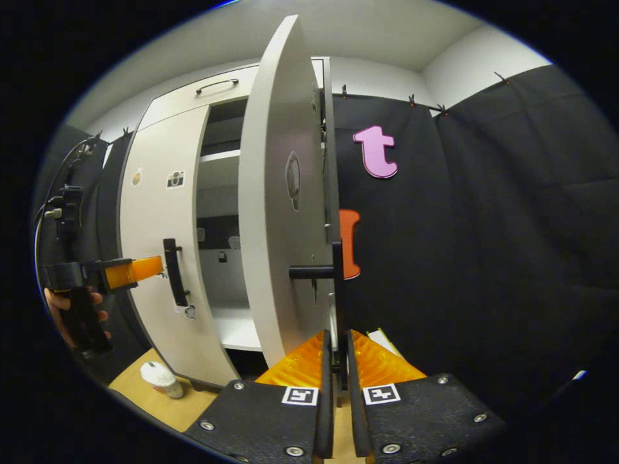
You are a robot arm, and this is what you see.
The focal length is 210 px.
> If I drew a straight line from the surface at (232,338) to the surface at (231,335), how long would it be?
roughly 2.0cm
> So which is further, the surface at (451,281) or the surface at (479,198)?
the surface at (451,281)
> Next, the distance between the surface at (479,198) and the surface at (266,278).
roughly 95.6cm
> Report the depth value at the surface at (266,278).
roughly 10.9cm
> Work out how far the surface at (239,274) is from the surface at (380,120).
roughly 101.7cm
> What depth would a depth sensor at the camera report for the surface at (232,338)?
roughly 42.6cm
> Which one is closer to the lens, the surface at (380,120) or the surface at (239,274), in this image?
the surface at (239,274)
